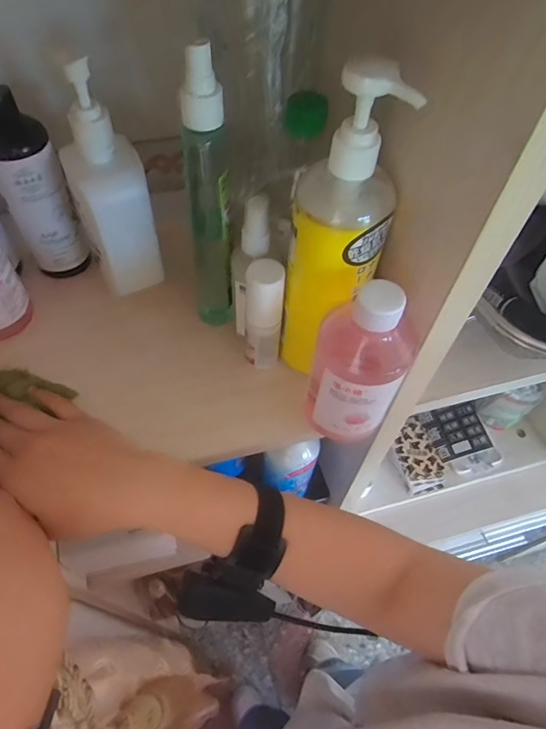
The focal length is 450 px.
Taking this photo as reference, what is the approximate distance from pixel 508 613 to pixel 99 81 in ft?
1.766

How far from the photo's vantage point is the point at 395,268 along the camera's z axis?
310 millimetres

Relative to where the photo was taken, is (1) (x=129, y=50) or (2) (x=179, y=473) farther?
(1) (x=129, y=50)

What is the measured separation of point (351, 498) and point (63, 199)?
0.511 metres

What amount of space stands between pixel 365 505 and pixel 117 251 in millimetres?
479

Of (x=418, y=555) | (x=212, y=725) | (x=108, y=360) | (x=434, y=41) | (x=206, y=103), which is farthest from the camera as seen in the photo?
(x=212, y=725)

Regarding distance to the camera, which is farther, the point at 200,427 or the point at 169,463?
the point at 200,427

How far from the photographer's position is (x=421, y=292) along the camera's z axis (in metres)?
0.294

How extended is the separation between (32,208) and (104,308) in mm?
107

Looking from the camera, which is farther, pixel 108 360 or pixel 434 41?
pixel 108 360

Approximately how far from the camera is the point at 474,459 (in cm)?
68.7

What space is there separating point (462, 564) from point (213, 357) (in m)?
0.265

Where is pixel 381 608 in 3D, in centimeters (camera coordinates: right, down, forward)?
(8.0, 18.0, 32.2)

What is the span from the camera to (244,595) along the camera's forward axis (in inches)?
12.99

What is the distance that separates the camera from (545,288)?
14.03 inches

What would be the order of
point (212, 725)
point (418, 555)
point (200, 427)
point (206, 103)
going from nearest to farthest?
point (206, 103)
point (418, 555)
point (200, 427)
point (212, 725)

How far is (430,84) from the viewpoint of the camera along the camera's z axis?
0.250m

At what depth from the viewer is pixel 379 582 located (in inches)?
12.76

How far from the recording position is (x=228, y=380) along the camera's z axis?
402 mm

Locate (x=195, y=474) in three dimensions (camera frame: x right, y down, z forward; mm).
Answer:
(-56, 80, 317)

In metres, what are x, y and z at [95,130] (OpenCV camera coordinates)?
(-0.136, -0.176, 0.351)

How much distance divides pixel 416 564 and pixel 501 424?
18.59 inches

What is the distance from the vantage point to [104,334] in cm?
44.5
